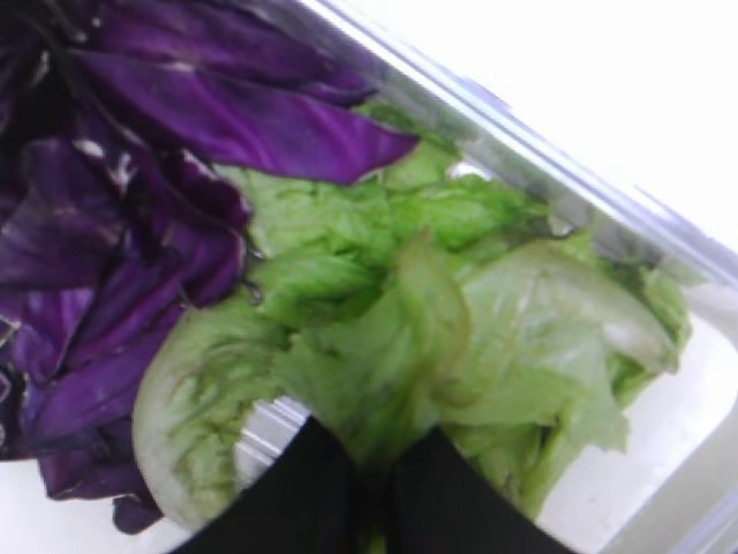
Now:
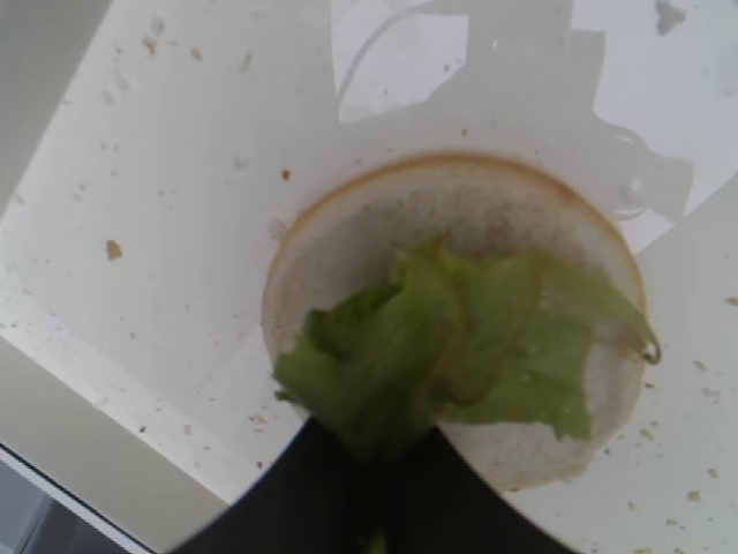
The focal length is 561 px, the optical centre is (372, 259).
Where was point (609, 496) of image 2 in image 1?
out of view
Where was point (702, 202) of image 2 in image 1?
out of view
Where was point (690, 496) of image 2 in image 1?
out of view
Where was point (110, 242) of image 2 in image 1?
out of view
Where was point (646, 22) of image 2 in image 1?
out of view
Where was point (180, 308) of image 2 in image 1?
out of view
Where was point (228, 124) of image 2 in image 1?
out of view
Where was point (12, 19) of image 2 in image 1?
out of view
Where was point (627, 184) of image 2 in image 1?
out of view
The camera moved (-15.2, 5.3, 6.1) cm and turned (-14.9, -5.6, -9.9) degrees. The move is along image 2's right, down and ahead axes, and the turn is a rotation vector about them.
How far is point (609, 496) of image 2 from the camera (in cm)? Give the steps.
Match in image 1: out of view, so can't triangulate
Depth by eye ≈ 16.8 cm
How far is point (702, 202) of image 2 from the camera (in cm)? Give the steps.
Match in image 1: out of view, so can't triangulate
Depth by eye ≈ 12.6 cm
